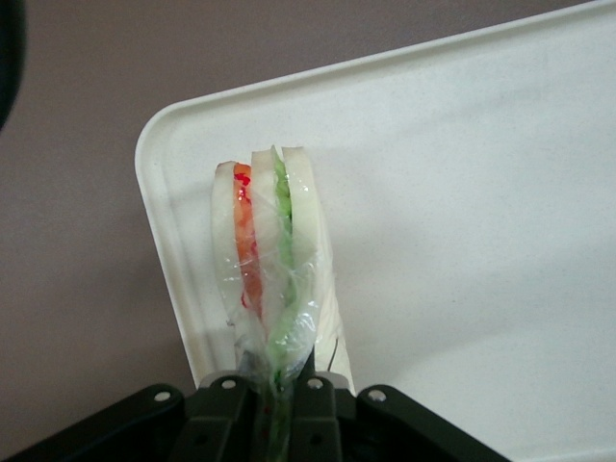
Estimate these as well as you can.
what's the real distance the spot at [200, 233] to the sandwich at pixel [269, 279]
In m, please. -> 0.097
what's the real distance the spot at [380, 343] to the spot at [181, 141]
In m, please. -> 0.167
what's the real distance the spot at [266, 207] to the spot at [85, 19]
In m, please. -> 0.166
